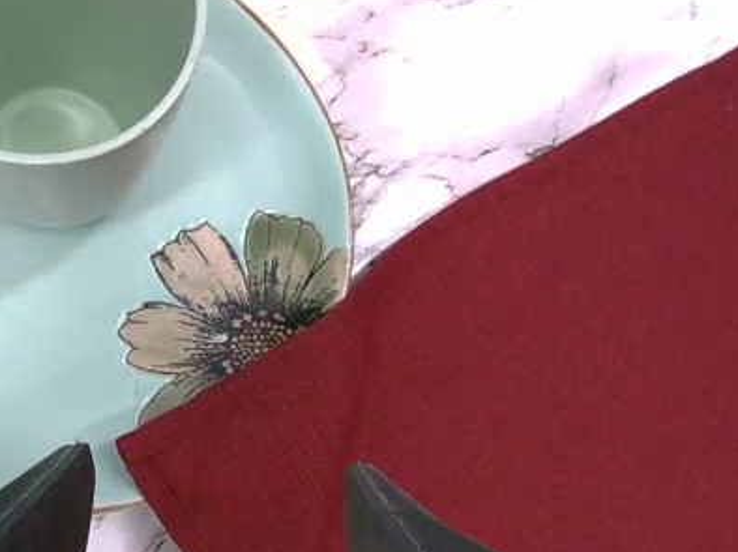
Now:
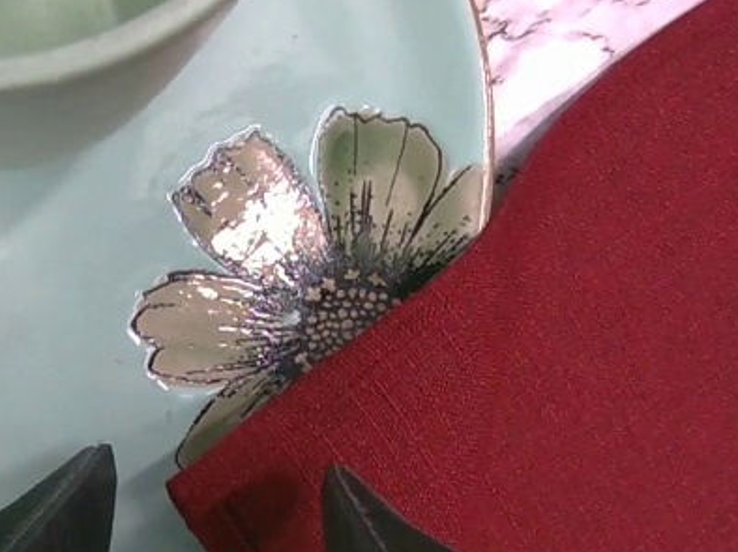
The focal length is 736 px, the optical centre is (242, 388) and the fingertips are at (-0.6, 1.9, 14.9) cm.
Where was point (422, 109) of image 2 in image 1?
[310, 213]
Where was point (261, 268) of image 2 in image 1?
[203, 305]
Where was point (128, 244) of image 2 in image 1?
[119, 284]
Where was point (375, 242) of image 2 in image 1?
[279, 293]
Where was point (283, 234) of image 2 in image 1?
[219, 285]
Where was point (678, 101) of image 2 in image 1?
[491, 234]
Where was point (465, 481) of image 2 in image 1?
[323, 471]
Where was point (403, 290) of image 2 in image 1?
[295, 324]
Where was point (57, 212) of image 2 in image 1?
[77, 261]
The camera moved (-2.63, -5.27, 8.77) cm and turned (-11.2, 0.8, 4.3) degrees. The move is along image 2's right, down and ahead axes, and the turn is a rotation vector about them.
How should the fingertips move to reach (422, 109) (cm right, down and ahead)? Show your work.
Same point in image 1: (310, 213)
Lens distortion: small
Without the rotation = (310, 213) rotated by (11.2, -0.8, -4.3) degrees = (284, 47)
Disparity in x = 284 − 422 = -138 px
Pixels from centre = 284 − 242 = 42 px
Depth = (focal length × move right − pixels from centre × move ahead) ÷ disparity = (736 × (-2.63) − 42 × 8.77) ÷ (-138) = (-1935.68 − 368.34) ÷ (-138) = -2304.02 ÷ (-138) = 16.7 cm
Right of the camera = (x − centre x) × depth ÷ focal length = (422 − 242) × 16.7 ÷ 736 = 4.1 cm
Down from the camera = (y − centre y) × depth ÷ focal length = (109 − 388) × 16.7 ÷ 736 = -6.3 cm
From the fingertips = (right, down, depth) − fingertips = (4.1, -6.3, 16.7) − (-0.6, 1.9, 14.9) = (4.7, -8.2, 1.8) cm
Between the fingers? no
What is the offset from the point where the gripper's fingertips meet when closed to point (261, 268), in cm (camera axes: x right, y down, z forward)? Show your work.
Same point in image 1: (203, 305)
Lens distortion: small
Without the rotation = (203, 305) rotated by (11.2, -0.8, -4.3) degrees = (179, 158)
Disparity in y = 158 − 268 = -110 px
Pixels from centre = 158 − 388 = -230 px
Depth = (focal length × move down − pixels from centre × move ahead) ÷ disparity = (736 × (-5.27) − (-230) × 8.77) ÷ (-110) = (-3878.72 − (-2017.1)) ÷ (-110) = -1861.62 ÷ (-110) = 16.9 cm
Right of the camera = (x − centre x) × depth ÷ focal length = (261 − 242) × 16.9 ÷ 736 = 0.4 cm
Down from the camera = (y − centre y) × depth ÷ focal length = (268 − 388) × 16.9 ÷ 736 = -2.8 cm
From the fingertips = (right, down, depth) − fingertips = (0.4, -2.8, 16.9) − (-0.6, 1.9, 14.9) = (1.0, -4.7, 2.0) cm
Between the fingers? no
